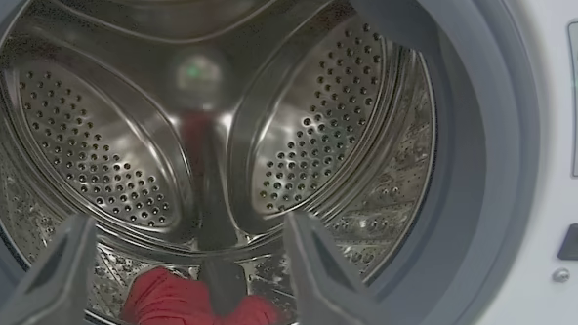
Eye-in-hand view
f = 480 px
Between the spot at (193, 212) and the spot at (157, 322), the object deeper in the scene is the spot at (193, 212).
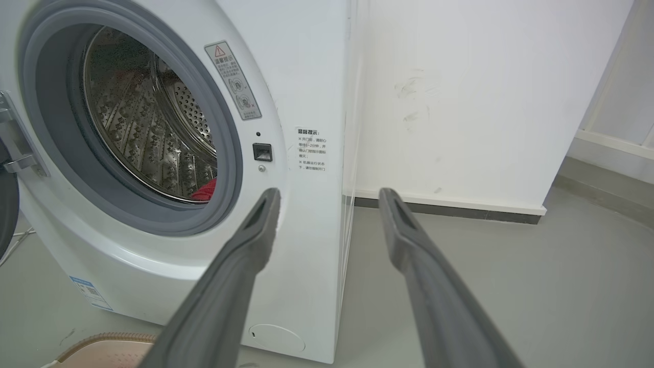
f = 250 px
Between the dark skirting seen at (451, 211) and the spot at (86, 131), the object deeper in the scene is the dark skirting seen at (451, 211).
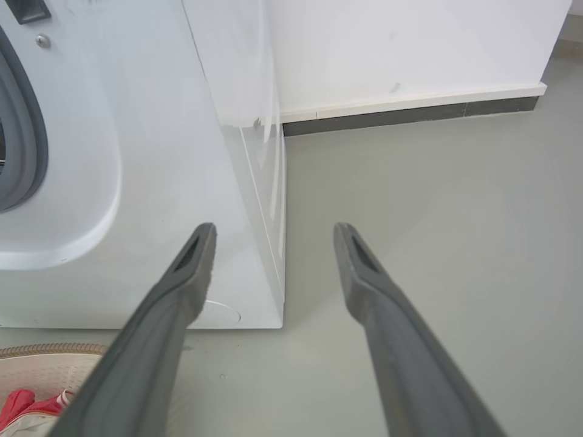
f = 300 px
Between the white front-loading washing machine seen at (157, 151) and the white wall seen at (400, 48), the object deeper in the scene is the white wall.
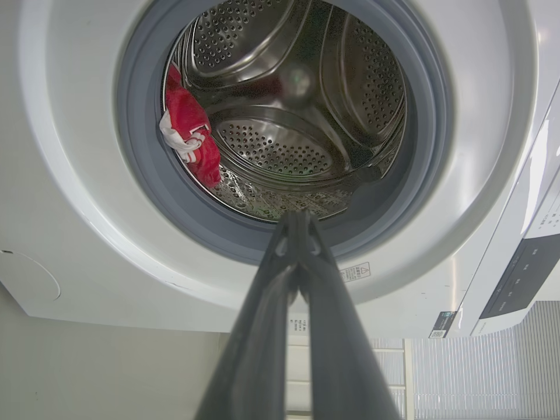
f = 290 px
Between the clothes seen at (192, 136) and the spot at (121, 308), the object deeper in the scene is the spot at (121, 308).
